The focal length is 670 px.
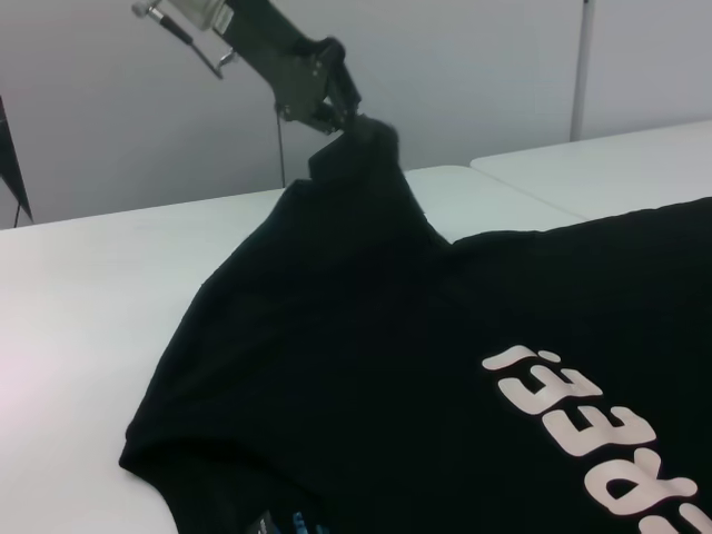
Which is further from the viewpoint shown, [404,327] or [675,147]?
[675,147]

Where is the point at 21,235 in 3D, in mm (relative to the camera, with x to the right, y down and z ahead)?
(-328, -32, 655)

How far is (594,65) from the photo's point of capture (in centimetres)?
87.8

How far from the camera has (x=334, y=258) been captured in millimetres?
517

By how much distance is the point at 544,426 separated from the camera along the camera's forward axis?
355mm

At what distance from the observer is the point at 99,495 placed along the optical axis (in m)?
0.330

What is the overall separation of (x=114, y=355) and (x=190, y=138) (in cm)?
45.3

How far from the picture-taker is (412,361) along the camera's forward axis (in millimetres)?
420

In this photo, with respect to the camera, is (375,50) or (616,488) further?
(375,50)

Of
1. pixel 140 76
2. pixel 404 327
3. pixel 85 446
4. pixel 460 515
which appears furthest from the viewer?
pixel 140 76

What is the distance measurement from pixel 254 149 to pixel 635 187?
454 millimetres

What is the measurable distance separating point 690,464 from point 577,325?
0.452 feet

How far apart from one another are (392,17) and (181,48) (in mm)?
249

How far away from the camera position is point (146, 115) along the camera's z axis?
81.9 cm

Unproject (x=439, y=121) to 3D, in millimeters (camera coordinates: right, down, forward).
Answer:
(99, -188, 862)

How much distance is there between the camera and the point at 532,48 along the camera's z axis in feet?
2.782

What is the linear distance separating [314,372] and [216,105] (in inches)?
20.05

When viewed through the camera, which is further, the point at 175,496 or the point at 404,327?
the point at 404,327

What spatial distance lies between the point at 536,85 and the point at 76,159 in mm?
582

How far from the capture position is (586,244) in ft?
1.887

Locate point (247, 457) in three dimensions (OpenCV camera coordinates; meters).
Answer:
(-0.058, 0.095, 0.340)

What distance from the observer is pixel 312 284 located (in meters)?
0.501

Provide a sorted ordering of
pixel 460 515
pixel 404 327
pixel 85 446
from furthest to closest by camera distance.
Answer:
pixel 404 327 > pixel 85 446 > pixel 460 515
